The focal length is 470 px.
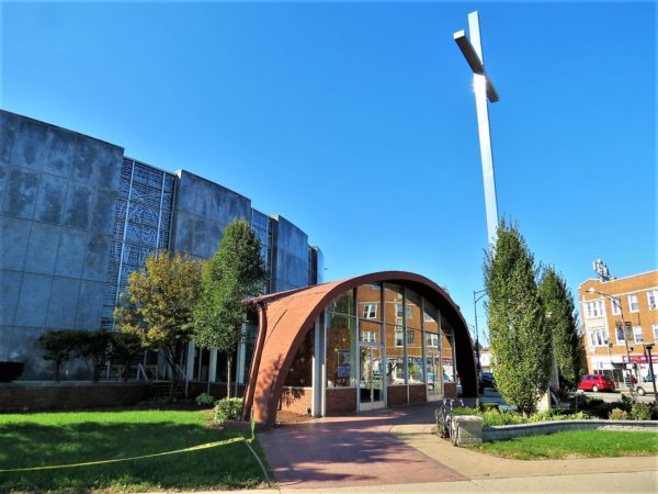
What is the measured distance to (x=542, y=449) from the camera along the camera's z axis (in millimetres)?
9211

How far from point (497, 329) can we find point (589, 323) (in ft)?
159

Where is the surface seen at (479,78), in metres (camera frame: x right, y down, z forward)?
(4.52, -5.04, 14.09)

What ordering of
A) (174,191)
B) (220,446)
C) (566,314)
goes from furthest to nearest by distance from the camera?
(174,191) > (566,314) > (220,446)

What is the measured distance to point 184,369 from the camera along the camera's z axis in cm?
2044

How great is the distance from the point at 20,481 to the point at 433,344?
57.3ft

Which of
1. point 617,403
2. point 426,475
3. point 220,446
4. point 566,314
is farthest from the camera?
point 566,314

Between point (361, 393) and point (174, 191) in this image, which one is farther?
point (174, 191)

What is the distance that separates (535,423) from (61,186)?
22991 millimetres

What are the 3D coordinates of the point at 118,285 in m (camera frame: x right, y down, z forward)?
(-11.12, 2.06, 24.91)

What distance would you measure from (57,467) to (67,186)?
1952cm

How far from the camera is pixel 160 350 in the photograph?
21.1 meters

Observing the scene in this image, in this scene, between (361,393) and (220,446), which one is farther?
(361,393)

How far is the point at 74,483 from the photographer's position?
667 cm

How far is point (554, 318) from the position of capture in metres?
21.5

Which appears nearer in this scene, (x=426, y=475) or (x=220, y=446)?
(x=426, y=475)

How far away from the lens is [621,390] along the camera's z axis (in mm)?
42219

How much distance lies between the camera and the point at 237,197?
104 ft

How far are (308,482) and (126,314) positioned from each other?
533 inches

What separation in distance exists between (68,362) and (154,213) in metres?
9.34

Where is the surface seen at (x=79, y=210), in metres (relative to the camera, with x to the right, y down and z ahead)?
(-12.54, -1.85, 23.66)

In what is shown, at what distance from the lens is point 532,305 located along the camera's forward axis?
13.1m

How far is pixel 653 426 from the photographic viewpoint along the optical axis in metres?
11.9
